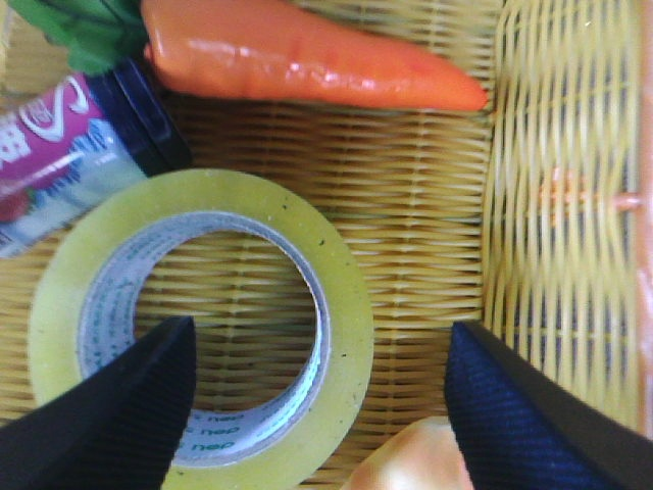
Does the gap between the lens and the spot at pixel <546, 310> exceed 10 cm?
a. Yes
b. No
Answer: a. Yes
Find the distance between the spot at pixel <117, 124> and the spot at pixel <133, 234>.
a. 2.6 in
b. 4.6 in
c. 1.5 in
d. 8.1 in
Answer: c. 1.5 in
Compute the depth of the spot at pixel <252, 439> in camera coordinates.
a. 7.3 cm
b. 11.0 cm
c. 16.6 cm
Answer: c. 16.6 cm
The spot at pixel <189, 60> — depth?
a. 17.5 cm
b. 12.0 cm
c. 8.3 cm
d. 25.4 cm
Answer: a. 17.5 cm
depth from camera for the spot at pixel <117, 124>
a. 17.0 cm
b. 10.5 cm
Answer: a. 17.0 cm
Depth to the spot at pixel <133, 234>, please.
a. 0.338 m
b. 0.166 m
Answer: b. 0.166 m
